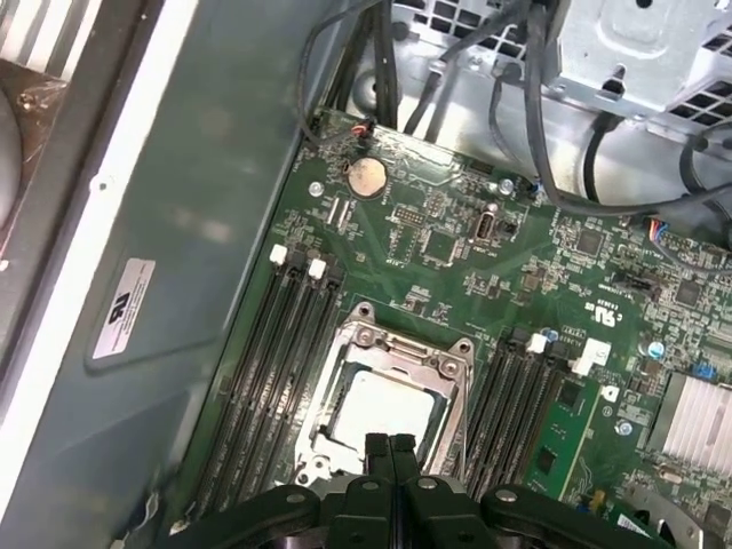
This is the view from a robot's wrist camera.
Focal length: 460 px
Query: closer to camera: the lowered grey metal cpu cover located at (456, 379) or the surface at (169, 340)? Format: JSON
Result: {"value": "surface at (169, 340)"}
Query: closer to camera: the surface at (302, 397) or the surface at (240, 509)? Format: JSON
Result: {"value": "surface at (240, 509)"}
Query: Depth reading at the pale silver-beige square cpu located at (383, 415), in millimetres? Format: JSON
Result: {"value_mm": 230}
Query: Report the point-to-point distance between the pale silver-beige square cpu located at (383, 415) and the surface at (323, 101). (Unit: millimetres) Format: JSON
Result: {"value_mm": 173}
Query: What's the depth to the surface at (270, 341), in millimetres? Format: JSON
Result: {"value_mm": 236}
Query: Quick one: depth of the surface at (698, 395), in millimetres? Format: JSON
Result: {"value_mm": 226}
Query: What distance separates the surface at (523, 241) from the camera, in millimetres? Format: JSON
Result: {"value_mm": 240}
